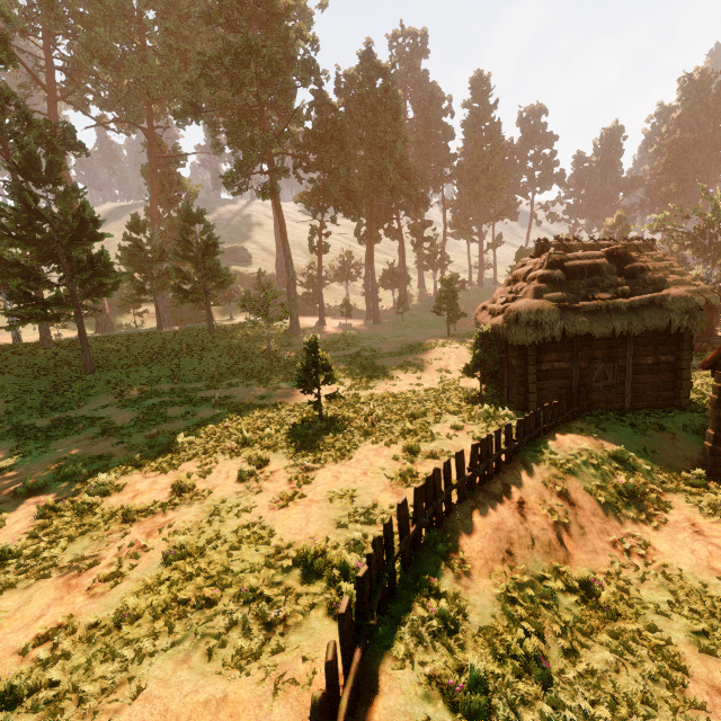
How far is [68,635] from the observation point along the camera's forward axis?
5523 millimetres

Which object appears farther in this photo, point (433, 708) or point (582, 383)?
point (582, 383)

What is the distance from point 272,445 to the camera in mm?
12492

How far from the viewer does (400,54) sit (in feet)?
194

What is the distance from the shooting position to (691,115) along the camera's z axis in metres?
64.2

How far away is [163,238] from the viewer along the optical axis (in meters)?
48.8

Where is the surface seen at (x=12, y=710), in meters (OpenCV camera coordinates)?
(-4.23, 4.26, 4.39)

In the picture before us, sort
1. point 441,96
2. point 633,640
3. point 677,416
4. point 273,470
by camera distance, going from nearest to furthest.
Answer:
point 633,640 → point 273,470 → point 677,416 → point 441,96

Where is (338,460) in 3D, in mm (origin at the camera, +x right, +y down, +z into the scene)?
(-666, 3023, 10930)

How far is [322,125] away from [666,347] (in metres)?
36.5

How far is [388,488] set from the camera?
909 centimetres

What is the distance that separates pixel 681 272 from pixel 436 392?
21622mm

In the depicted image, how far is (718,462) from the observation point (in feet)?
35.3

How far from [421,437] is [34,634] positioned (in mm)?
9688

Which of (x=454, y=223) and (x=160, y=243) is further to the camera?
(x=454, y=223)

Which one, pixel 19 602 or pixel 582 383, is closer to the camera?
pixel 19 602

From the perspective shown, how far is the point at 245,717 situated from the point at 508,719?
3251 mm

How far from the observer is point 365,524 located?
770 centimetres

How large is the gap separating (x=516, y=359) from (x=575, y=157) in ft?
242

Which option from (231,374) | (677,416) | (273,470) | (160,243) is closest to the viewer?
(273,470)

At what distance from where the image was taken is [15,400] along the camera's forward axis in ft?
66.3

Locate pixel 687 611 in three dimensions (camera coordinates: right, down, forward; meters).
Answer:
(5.94, 4.55, 6.54)

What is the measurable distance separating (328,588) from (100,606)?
3.87 meters
